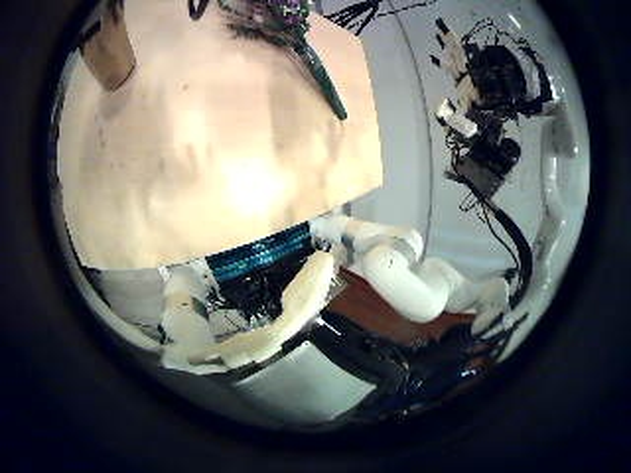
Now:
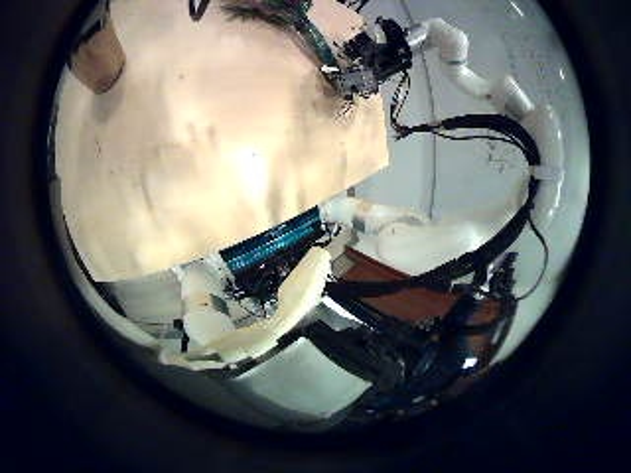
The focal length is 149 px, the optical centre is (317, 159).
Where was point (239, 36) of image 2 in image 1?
[241, 53]
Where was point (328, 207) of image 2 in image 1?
[319, 224]
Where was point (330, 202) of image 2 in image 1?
[321, 218]
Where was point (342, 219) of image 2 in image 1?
[332, 237]
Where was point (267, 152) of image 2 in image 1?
[261, 166]
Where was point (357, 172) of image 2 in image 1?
[351, 190]
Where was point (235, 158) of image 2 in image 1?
[230, 169]
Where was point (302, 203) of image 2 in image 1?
[295, 218]
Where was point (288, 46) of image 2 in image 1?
[287, 66]
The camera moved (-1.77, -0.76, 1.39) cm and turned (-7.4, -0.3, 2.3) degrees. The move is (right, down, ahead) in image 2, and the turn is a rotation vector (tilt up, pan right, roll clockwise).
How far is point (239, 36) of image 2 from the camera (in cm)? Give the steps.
Same point in image 1: (241, 53)
Lens distortion: too large to triangulate
Depth by eye ≈ 25.1 cm
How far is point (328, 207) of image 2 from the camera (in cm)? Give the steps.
Same point in image 1: (319, 224)
Lens distortion: small
With the camera's turn undone = (319, 224) rotated by (7.4, 0.3, -2.3) degrees = (322, 202)
Disparity in x = 322 - 328 = -6 px, too small to triangulate
Depth by eye ≈ 47.4 cm
